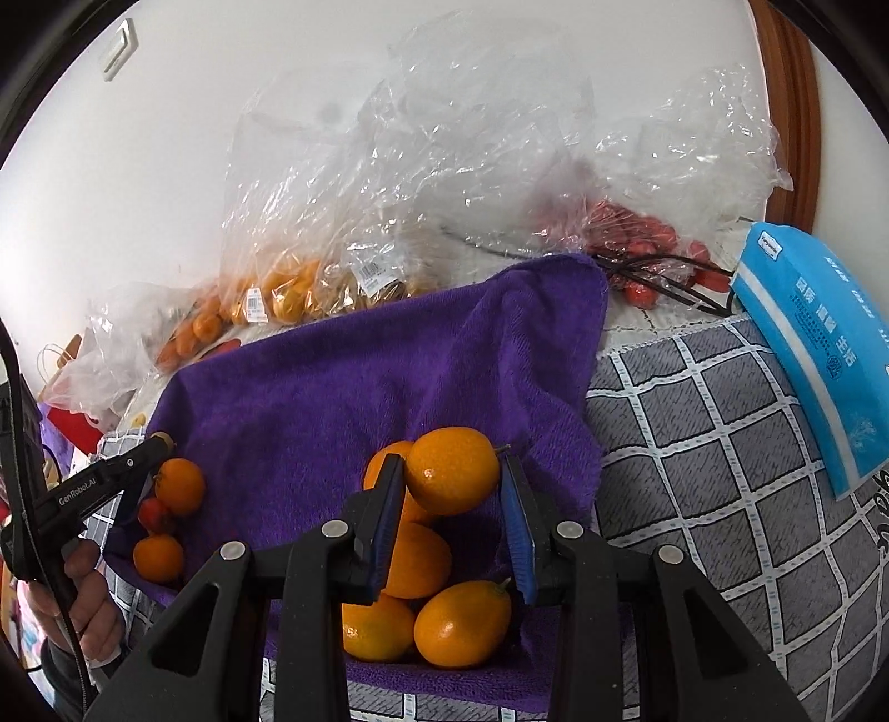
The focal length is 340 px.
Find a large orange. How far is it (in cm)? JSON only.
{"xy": [452, 462], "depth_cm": 10.8}
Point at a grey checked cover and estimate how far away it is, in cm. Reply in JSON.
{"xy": [714, 467], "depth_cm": 12.3}
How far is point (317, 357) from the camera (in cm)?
24.0
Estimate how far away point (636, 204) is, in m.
0.23
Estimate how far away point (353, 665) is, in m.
0.09
